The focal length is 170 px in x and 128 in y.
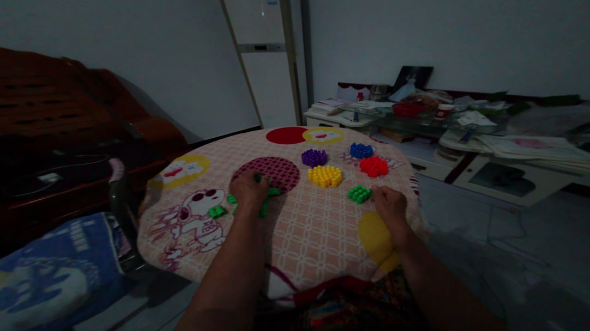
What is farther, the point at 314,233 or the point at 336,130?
the point at 336,130

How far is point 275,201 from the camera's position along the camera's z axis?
18.41 inches

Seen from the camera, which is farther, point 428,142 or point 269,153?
point 428,142

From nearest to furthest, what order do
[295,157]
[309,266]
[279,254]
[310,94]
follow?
[309,266], [279,254], [295,157], [310,94]

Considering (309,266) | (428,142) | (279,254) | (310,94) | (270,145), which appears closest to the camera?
(309,266)

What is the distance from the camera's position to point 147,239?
435 millimetres

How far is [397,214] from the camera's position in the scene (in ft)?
1.070

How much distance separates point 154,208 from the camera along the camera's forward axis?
51.6 cm

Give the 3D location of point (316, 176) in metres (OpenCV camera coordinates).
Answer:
(0.062, 0.042, 0.487)

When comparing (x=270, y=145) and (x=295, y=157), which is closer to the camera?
(x=295, y=157)

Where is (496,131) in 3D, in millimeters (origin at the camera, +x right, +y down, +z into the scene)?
(1068, -242, 752)

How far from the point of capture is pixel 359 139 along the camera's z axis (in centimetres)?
73.6

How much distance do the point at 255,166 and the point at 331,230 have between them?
0.387 m

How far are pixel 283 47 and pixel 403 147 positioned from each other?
4.389ft

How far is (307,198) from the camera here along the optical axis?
1.511 feet

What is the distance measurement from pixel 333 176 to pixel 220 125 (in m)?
1.666

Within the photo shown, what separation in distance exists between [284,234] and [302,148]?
43.7cm

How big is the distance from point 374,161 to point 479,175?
0.913m

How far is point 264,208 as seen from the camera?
430mm

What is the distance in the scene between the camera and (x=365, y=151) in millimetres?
576

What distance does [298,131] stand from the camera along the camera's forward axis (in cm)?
85.6

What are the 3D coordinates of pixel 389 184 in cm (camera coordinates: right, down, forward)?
(27.7, 7.3, 46.5)

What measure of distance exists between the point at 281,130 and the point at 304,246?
0.712 m
